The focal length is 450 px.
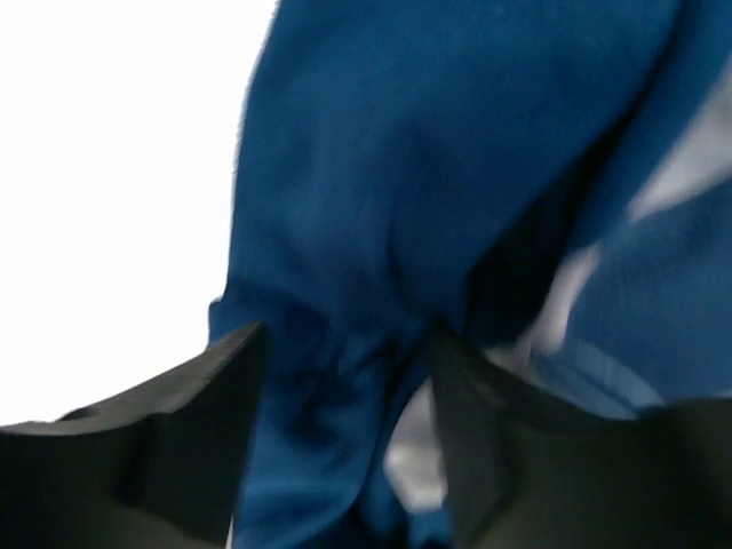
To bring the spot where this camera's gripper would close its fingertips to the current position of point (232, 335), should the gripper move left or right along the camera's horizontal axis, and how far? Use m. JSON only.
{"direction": "left", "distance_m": 0.031}

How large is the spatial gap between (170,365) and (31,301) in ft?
0.196

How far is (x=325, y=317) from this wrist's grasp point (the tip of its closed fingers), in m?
0.010

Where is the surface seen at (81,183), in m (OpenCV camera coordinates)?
(-0.097, -0.034, 0.154)

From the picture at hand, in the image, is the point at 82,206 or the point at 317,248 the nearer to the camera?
the point at 317,248

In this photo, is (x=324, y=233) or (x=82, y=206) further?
(x=82, y=206)

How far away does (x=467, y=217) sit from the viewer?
0.421 feet

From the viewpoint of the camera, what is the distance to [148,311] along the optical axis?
0.174 m

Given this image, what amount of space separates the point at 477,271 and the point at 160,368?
5.32 inches

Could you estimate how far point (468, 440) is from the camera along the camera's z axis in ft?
0.300

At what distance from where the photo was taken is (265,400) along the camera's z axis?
0.154 m

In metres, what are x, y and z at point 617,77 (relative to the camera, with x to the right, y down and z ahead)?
(0.063, -0.051, 0.109)

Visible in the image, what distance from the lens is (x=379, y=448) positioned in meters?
0.165

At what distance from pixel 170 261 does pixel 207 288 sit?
0.054 feet

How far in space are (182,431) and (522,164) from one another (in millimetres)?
104

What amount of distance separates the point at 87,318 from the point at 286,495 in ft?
0.346

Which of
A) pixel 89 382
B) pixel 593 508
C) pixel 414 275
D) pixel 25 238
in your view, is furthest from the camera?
pixel 89 382

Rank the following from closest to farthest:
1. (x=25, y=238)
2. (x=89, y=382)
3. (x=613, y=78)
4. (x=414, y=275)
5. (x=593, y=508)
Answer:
(x=593, y=508)
(x=613, y=78)
(x=414, y=275)
(x=25, y=238)
(x=89, y=382)

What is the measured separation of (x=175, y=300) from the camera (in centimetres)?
17.1

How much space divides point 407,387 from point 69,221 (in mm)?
135

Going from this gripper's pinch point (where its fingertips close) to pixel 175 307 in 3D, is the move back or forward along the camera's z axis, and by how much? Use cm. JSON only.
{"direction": "forward", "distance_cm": 2.3}

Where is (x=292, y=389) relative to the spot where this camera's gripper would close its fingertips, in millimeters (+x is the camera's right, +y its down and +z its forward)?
(-18, 20, 5)

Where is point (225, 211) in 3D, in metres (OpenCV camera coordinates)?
(-0.047, -0.024, 0.154)

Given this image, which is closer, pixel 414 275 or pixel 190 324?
pixel 414 275

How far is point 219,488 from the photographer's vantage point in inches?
4.02

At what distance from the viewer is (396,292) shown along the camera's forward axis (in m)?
0.140

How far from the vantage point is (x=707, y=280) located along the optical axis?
0.398 ft
